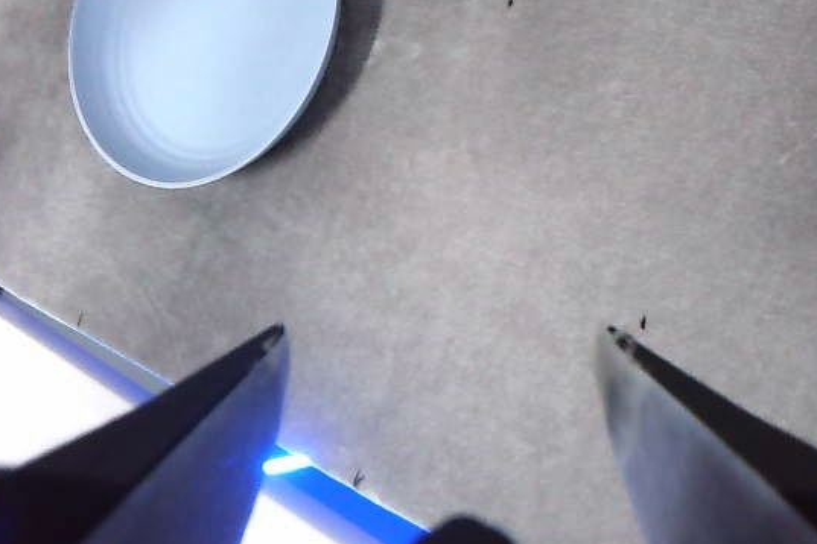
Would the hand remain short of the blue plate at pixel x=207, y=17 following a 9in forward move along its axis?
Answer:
yes
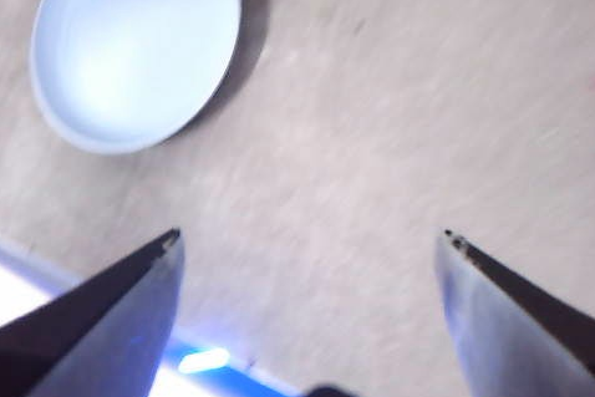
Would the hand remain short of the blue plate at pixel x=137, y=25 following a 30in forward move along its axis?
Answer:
no
